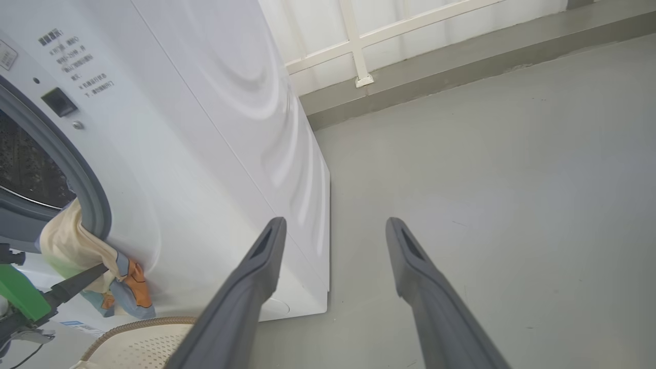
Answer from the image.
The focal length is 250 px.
Question: Relative to the camera, is the grey gasket near column 97, row 204 farther off than the spot at pixel column 323, row 335?
Answer: No.

Question: Relative to the camera, is the spot at pixel column 191, row 297 farther off than the spot at pixel column 376, row 48?
Answer: No.

Question: Estimate how far the spot at pixel column 191, row 297 lies from the grey gasket near column 97, row 204 in the physical scene. Answer in m. A rough figure will do. Answer in a sentence.
Answer: Going straight from the grey gasket near column 97, row 204 to the spot at pixel column 191, row 297 covers 0.19 m.

Question: Quick one: depth of the spot at pixel column 83, row 299 in m? A rough figure will do. Answer in a sentence.
Answer: The camera is separated from the spot at pixel column 83, row 299 by 0.38 m.

Question: What's the 3D distance the spot at pixel column 376, row 48 to the spot at pixel column 83, row 299 in m? A rough figure will do. Answer in a sentence.
Answer: The 3D distance between the spot at pixel column 376, row 48 and the spot at pixel column 83, row 299 comes to 1.01 m.

Question: How much distance separates the camera from the spot at pixel column 576, row 226 in m? A rough figure will do. Answer in a sentence.
Answer: Judging by eye, the spot at pixel column 576, row 226 is 0.39 m from the camera.

